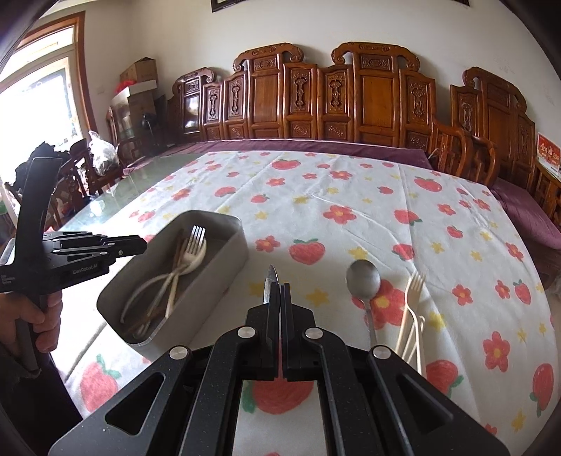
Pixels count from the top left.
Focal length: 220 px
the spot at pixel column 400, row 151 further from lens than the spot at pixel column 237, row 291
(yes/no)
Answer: yes
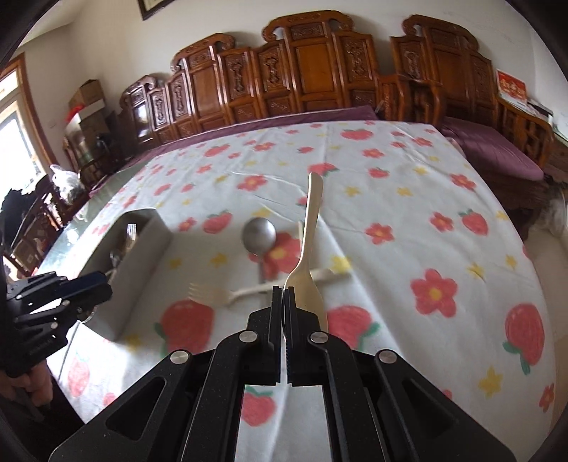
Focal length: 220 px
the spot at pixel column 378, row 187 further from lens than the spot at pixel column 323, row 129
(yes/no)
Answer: no
